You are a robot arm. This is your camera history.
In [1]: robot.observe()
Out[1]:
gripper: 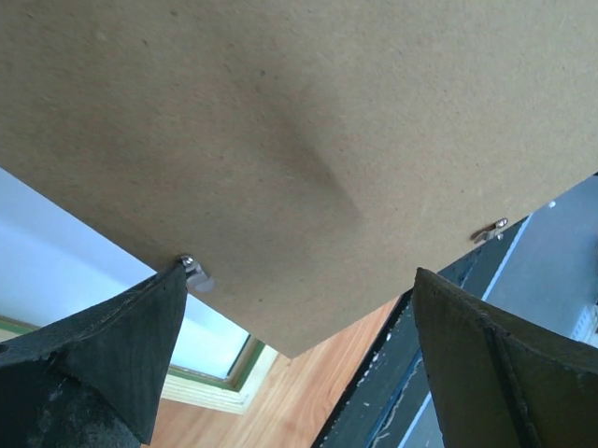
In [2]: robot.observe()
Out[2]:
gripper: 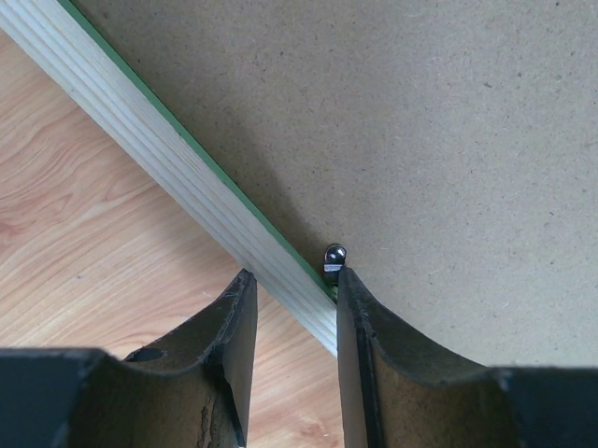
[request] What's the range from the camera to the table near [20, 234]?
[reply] 142 mm
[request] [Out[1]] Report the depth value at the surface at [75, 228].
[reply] 214 mm
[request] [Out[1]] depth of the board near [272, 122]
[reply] 119 mm
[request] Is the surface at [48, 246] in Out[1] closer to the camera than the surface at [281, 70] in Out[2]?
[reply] no
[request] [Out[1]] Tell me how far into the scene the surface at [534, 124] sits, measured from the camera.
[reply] 165 mm
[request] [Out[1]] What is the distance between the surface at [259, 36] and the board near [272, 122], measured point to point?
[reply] 25 mm
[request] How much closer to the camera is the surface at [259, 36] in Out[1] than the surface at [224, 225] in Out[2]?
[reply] 24 mm
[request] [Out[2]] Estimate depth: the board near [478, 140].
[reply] 128 mm
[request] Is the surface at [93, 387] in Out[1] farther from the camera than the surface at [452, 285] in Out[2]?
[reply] no
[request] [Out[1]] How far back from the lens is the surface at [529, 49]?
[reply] 137 mm
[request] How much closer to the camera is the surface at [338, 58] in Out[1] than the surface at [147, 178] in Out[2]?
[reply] 24 mm
